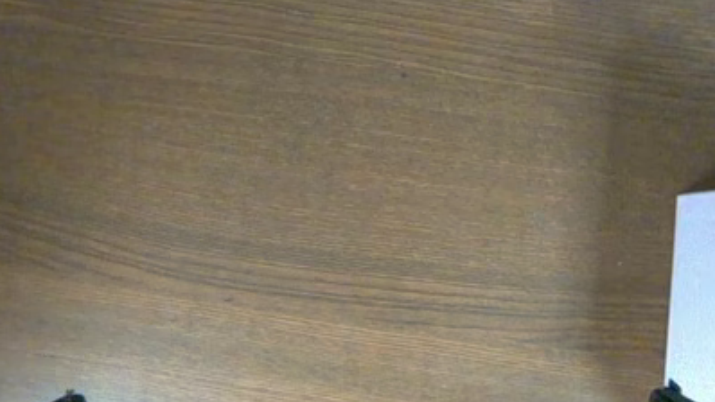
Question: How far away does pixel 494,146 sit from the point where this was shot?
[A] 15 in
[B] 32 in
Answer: A

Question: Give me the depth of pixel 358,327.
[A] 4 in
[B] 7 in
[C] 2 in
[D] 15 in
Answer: D

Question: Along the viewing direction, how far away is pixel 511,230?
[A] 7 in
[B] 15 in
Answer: B

